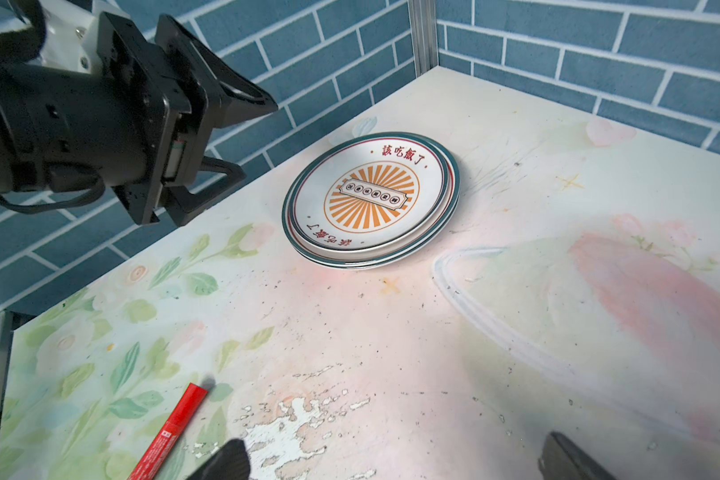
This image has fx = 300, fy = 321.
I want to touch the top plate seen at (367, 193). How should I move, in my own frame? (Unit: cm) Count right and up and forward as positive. [-2.3, +1.2, +29.8]
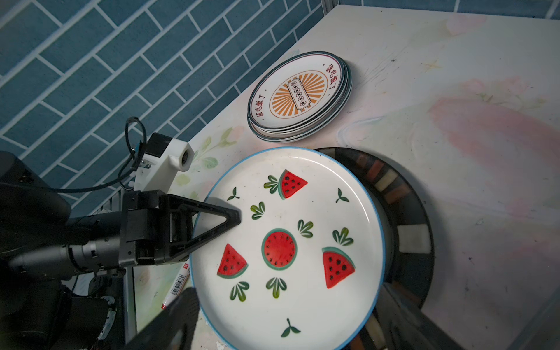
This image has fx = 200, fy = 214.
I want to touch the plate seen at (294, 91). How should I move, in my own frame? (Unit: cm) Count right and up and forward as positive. [+2.3, +6.5, +33.6]
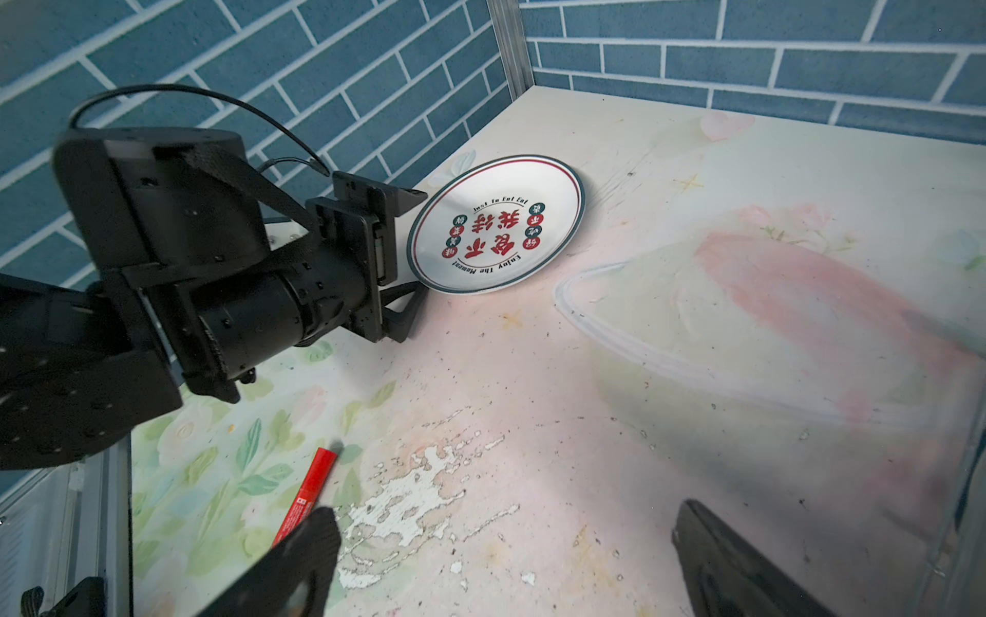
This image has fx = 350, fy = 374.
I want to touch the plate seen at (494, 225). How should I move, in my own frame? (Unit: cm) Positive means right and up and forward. [-0.3, +0.1, +34.1]
